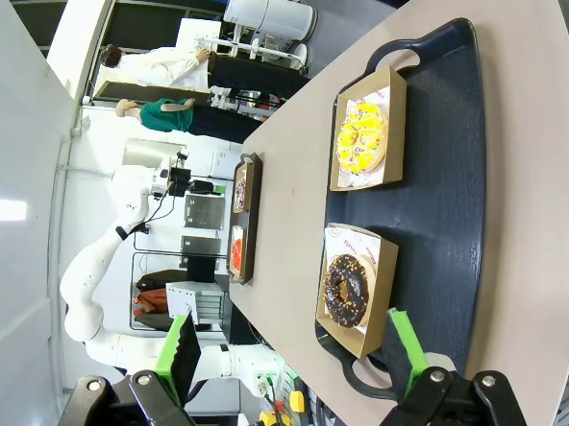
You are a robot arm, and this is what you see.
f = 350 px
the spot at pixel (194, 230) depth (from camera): 14.3 feet
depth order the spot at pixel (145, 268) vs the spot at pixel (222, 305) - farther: the spot at pixel (145, 268)
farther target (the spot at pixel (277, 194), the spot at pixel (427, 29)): the spot at pixel (277, 194)
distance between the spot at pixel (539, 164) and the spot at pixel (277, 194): 2.1 feet
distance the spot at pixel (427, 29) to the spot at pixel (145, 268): 14.1 feet
